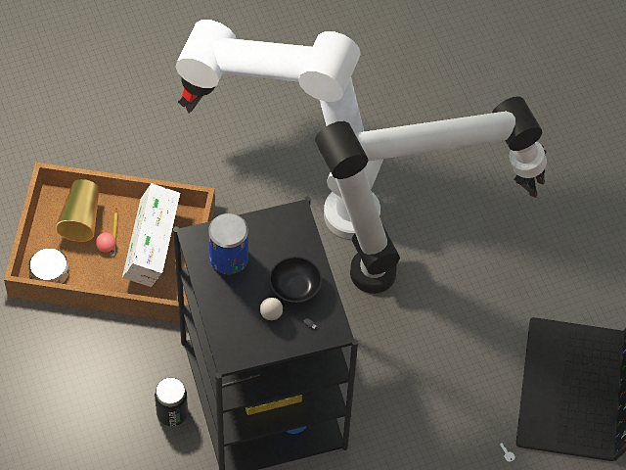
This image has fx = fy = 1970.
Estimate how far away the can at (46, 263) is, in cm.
440.7
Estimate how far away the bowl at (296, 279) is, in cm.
371.3
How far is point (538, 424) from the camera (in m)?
4.108
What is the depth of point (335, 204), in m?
4.340
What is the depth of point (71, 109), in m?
4.492
